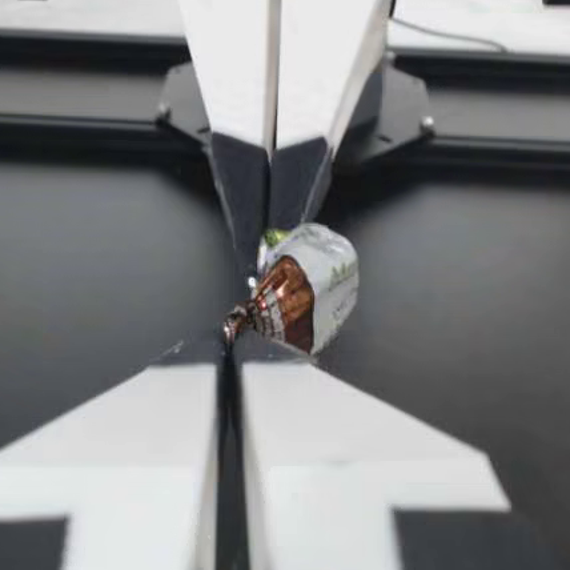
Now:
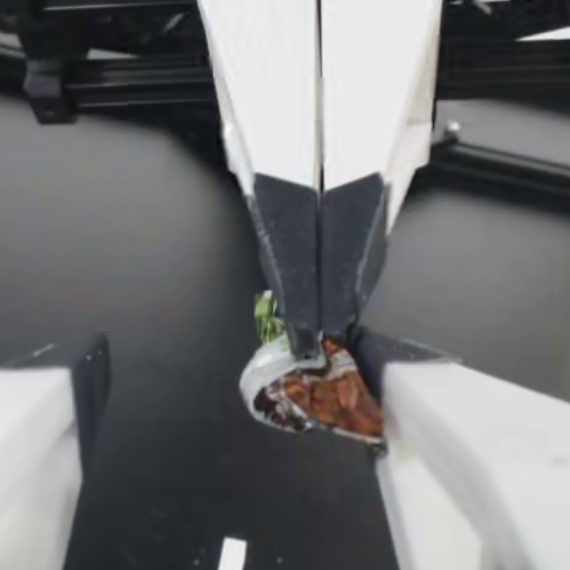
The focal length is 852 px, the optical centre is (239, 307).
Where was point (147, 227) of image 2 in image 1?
[143, 261]
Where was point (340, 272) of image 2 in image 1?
moved
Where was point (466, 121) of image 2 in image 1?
[443, 115]
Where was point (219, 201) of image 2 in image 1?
[209, 227]
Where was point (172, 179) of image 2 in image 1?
[161, 213]
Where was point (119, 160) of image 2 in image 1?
[107, 203]
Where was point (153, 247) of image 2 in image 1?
[152, 279]
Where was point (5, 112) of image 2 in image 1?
out of view
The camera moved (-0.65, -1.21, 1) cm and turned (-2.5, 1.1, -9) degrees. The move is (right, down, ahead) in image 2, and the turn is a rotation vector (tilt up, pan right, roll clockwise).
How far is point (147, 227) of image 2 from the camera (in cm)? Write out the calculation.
In image 1: (143, 261)
Lens distortion: small
Without the rotation = (143, 261) rotated by (2.5, -1.1, 9) degrees = (137, 208)
Parallax in y = 208 - 227 = -19 px
Pixels from centre = 208 - 307 = -99 px
Depth = (focal length · move down - pixels from centre · move ahead) / parallax = (852 · (-1.21) - (-99) · 1) / (-19) = (-1030.92 - (-99)) / (-19) = -931.92 / (-19) = 49.0 cm
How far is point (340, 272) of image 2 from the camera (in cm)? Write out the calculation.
In image 1: it moved, so can't triangulate
Estimated depth ≈ 13.5 cm
